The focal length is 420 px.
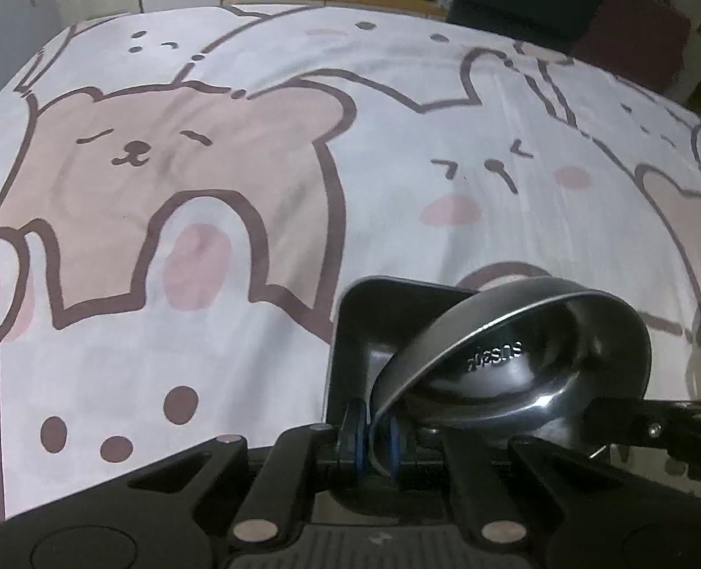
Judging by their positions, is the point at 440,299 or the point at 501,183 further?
the point at 501,183

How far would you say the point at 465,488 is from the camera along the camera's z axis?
70mm

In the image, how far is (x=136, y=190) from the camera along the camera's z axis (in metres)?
0.273

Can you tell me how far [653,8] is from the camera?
3.999 ft

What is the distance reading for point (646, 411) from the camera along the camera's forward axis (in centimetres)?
11.9

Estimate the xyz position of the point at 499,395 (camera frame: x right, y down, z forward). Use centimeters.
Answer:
(6.4, 4.7, 16.8)

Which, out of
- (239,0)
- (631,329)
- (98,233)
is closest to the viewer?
(631,329)

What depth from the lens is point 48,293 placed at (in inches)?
8.88

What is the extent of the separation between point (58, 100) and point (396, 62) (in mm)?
357

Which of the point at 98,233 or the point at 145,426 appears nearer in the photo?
the point at 145,426

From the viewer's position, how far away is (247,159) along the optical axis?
0.971ft

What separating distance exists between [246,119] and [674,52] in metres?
2.239

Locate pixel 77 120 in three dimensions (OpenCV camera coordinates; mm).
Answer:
(-257, -157, 313)

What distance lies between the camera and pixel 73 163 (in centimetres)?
28.5

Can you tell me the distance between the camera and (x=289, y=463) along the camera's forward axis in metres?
0.086

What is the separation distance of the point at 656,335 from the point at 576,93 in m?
0.320

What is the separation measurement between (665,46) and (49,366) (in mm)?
2393

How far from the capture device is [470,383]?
6.68 inches

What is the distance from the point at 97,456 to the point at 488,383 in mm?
202

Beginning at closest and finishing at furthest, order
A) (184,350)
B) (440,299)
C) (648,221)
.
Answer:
(440,299) < (184,350) < (648,221)

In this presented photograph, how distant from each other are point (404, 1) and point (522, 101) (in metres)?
1.722

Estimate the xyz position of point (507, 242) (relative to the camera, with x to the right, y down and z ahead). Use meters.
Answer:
(0.109, -0.030, 0.280)
